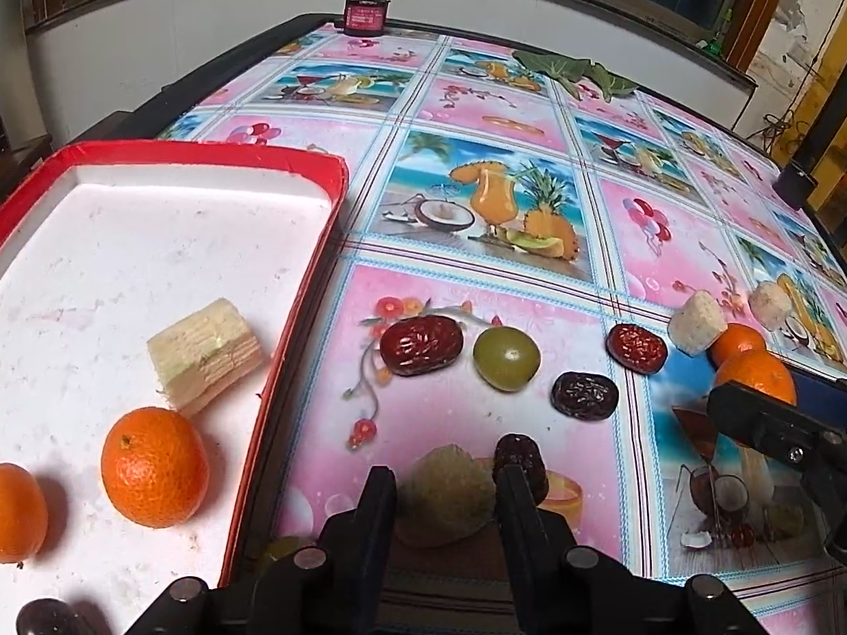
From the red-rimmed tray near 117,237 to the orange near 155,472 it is 152 millimetres.
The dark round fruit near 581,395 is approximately 19 millimetres in width.
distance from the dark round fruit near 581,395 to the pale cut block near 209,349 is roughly 135 millimetres
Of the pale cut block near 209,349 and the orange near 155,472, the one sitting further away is the pale cut block.
